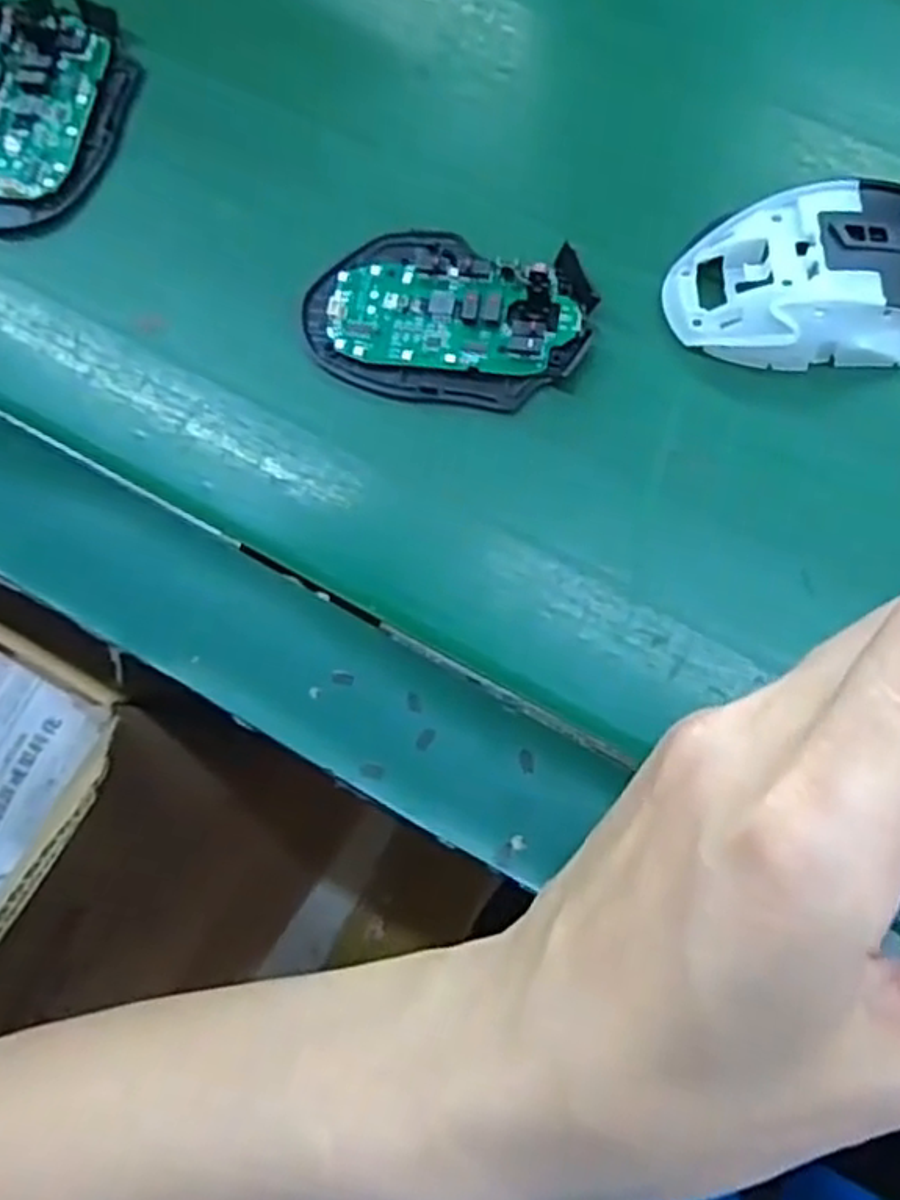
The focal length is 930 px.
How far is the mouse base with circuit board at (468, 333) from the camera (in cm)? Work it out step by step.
Endpoints: (303, 305), (593, 335)
True span ≈ 11.5 cm
Span in pixels = √((593 - 303)² + (335 - 305)²) = 292 px
Distance = focal length · true span / span in pixels = 930 · 11.5 / 292 = 36.6 cm
